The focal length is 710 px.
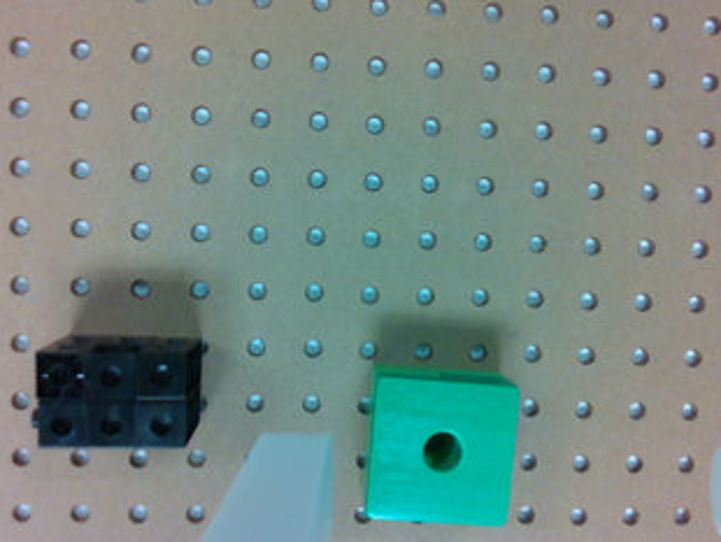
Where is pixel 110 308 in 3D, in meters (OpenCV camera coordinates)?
(-0.106, 0.016, 0.306)

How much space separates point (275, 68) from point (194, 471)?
0.581 feet

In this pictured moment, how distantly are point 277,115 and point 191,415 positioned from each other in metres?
0.130

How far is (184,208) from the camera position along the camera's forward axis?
30.6 cm

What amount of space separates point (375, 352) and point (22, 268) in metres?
0.154

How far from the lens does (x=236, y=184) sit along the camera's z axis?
1.005 feet

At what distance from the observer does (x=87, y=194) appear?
0.994 feet

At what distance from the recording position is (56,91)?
29.9 cm

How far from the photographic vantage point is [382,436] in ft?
0.939

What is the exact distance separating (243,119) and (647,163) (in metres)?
0.179

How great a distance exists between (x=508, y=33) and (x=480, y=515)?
203mm

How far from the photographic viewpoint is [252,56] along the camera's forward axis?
0.994 feet

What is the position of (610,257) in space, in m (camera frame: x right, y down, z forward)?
(0.112, -0.006, 0.319)

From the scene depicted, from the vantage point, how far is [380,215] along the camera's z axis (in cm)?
31.1

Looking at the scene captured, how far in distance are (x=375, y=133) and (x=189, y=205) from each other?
0.086 metres

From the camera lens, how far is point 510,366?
31.9 centimetres

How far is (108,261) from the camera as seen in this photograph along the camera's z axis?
305mm

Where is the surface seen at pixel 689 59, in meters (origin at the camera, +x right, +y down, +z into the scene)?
(0.145, -0.093, 0.316)
